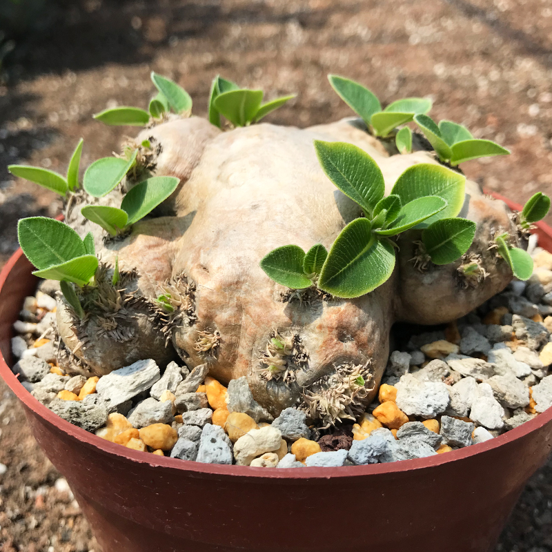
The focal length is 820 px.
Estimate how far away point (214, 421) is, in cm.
20.4
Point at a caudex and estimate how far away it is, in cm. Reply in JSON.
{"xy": [250, 222], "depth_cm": 20.8}
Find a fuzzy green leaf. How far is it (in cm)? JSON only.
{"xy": [357, 262], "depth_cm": 19.9}
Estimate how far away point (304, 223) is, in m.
0.207
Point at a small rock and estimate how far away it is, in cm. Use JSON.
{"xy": [127, 381], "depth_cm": 21.1}
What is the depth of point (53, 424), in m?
0.189
